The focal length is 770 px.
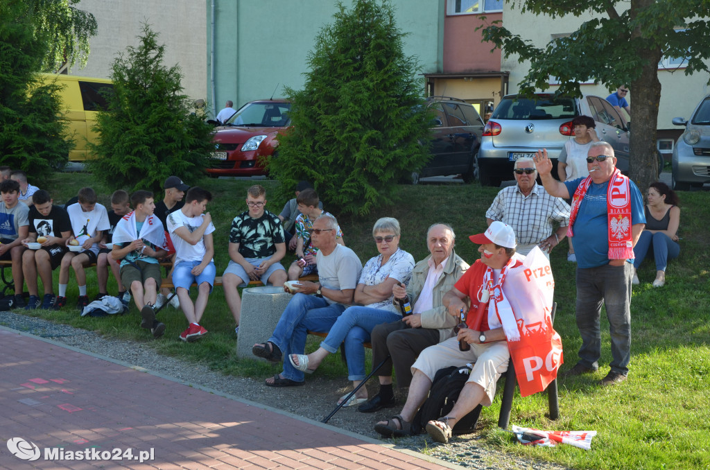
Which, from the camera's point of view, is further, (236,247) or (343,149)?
(343,149)

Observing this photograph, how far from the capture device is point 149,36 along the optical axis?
12.3 m

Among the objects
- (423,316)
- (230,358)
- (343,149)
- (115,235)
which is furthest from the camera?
(343,149)

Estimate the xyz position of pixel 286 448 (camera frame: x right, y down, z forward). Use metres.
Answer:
(-0.43, 1.35, 4.83)

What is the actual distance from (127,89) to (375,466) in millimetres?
8960

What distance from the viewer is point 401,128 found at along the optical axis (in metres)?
10.7

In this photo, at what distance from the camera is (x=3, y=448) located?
474 centimetres

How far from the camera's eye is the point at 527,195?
717 cm

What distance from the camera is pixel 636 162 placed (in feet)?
35.0

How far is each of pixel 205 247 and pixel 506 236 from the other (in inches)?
160

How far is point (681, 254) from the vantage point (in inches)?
377

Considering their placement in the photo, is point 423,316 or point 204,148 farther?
point 204,148

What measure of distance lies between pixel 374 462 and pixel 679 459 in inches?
71.3

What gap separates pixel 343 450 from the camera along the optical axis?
15.8ft

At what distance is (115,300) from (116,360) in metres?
1.86

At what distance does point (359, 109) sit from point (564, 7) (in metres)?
3.40

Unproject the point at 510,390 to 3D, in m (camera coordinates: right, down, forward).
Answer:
(1.04, 1.04, 5.11)

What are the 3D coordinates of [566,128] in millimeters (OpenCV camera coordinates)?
(3132, -1579, 11383)

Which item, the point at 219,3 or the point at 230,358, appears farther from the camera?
the point at 219,3

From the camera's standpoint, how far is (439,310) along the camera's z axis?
5664mm

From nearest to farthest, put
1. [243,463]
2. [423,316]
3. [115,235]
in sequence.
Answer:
1. [243,463]
2. [423,316]
3. [115,235]

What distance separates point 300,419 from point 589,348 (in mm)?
2486

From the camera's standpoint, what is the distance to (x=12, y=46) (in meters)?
14.1
